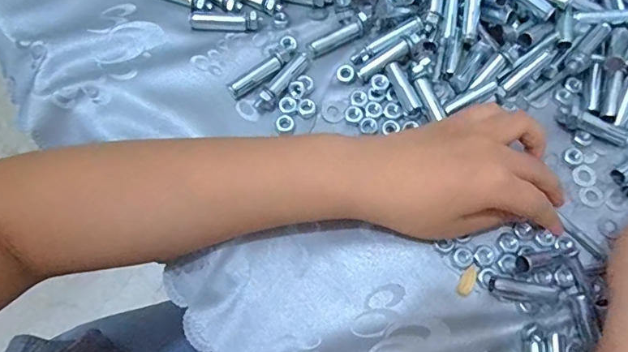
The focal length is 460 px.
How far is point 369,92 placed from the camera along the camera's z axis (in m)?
0.34

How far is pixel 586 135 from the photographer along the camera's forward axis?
1.100 ft

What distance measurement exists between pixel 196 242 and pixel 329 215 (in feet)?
0.26

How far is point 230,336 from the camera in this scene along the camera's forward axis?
279 mm

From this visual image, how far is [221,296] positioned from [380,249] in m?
0.10

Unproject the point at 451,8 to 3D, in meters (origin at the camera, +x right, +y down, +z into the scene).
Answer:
(0.102, -0.124, 0.344)

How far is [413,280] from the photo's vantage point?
0.972 ft

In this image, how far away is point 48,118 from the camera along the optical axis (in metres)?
0.33

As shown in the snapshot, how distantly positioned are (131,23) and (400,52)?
0.20 metres

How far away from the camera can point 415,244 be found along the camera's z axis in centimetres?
30.4

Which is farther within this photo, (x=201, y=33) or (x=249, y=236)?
(x=201, y=33)

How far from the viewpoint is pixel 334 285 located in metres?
0.29

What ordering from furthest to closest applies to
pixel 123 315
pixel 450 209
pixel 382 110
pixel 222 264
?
pixel 123 315 > pixel 382 110 > pixel 222 264 > pixel 450 209

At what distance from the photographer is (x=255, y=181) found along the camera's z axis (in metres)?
0.26

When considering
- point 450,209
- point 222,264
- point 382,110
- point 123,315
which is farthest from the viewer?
point 123,315

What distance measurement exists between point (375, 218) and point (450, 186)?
0.153 feet

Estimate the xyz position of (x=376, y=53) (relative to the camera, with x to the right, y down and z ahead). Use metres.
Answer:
(0.046, -0.090, 0.341)

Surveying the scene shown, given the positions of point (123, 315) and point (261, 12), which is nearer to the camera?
point (261, 12)

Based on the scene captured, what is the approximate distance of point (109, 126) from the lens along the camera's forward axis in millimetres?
322

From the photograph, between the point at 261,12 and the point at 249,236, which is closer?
the point at 249,236

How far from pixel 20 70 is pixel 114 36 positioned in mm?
76

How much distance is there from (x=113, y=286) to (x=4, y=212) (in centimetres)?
83.9

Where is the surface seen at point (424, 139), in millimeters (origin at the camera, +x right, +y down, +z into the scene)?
(67, -22, 279)
